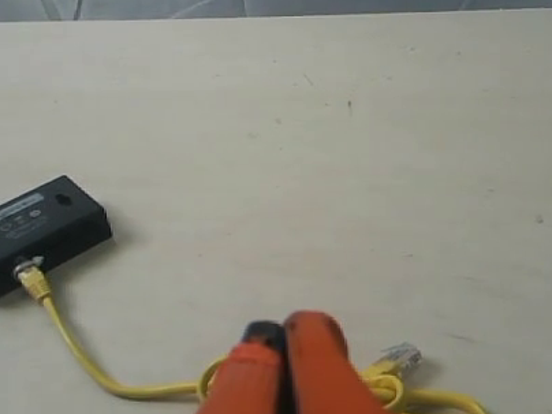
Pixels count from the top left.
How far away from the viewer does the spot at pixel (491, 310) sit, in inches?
It's about 13.6 inches away.

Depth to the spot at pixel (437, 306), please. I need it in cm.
It's about 35.1 centimeters away.

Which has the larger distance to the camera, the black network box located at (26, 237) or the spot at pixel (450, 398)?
It would be the black network box located at (26, 237).

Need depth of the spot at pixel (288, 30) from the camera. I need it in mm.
652 millimeters, roughly.

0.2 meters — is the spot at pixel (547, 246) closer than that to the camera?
no

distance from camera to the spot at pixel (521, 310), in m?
Maybe 0.343 meters.

